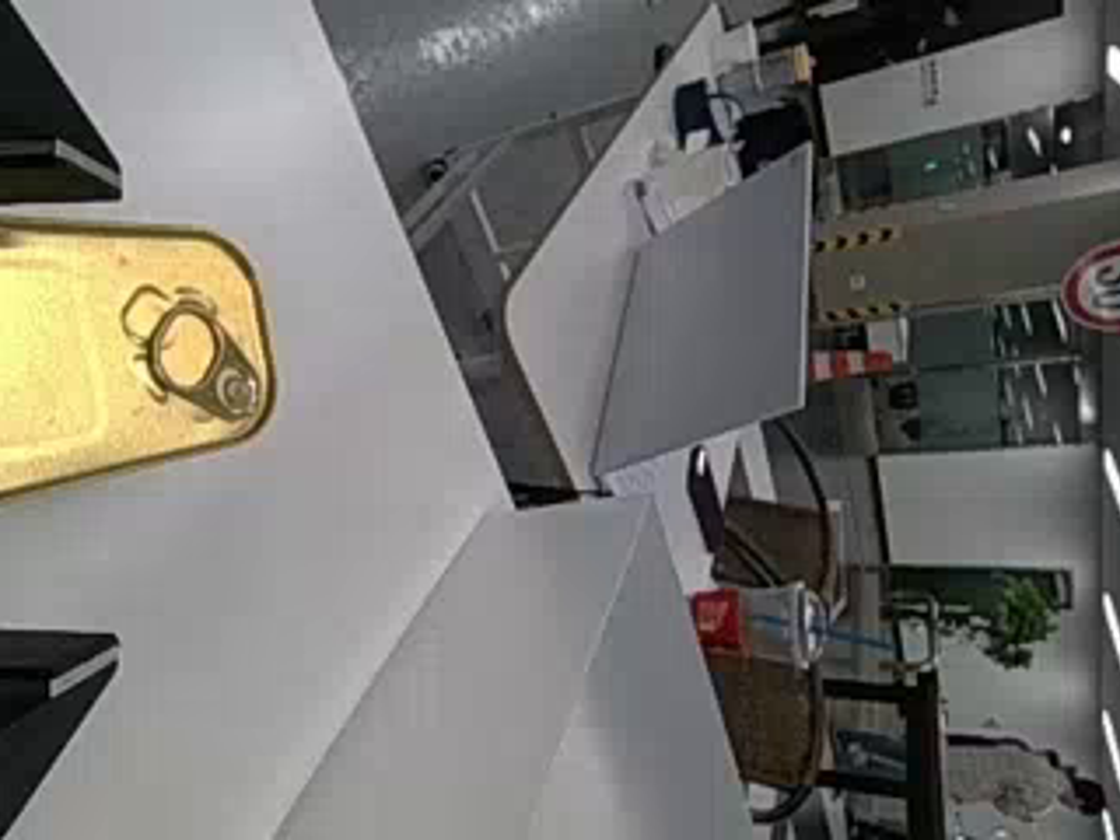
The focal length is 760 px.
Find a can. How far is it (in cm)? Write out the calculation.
Position in the image: (47, 358)
Endpoints: (49, 222), (49, 484)
Size in pixels = 484 - 222 = 262 px
Actual size: about 5.5 cm
Distance = focal length * actual size / size in pixels = 760 * 5.5 / 262 = 16.0 cm
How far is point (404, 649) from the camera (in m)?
0.317
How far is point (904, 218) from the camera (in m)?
6.996
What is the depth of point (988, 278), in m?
6.973
